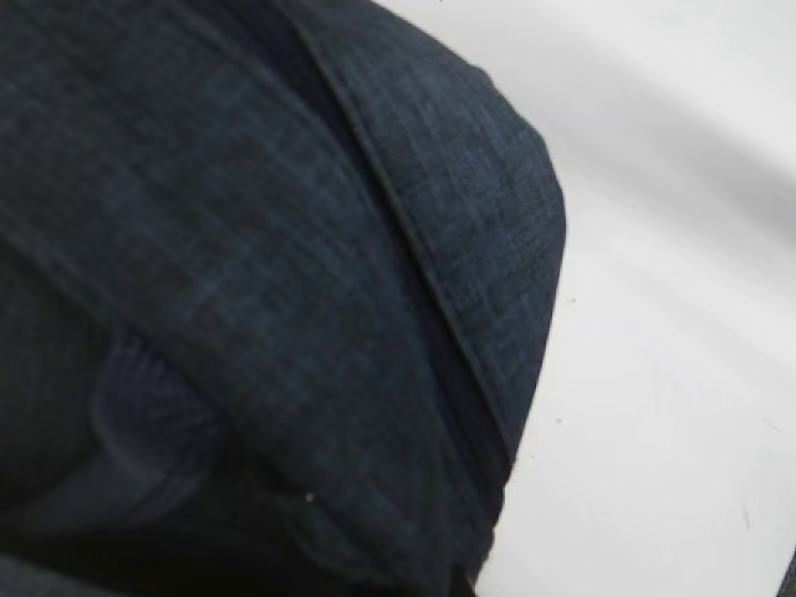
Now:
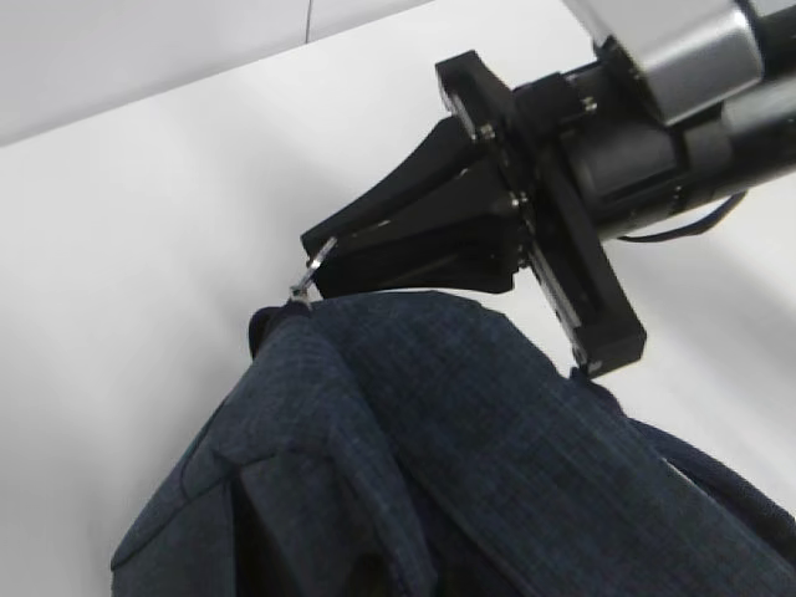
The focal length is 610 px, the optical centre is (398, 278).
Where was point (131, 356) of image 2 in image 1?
out of view
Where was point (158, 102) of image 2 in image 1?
out of view
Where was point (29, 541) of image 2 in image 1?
out of view
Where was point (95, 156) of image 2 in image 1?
out of view
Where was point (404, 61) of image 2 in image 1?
out of view
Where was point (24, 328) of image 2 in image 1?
out of view
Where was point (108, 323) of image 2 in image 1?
out of view
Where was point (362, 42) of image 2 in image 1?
out of view
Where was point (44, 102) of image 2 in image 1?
out of view
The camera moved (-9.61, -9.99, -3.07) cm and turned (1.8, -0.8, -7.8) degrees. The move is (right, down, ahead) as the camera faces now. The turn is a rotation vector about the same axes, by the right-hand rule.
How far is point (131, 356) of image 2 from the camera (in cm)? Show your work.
Match in image 1: out of view, so can't triangulate
Depth ≈ 34.7 cm
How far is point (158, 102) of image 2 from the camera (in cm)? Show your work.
Match in image 1: out of view, so can't triangulate
Depth ≈ 44.6 cm
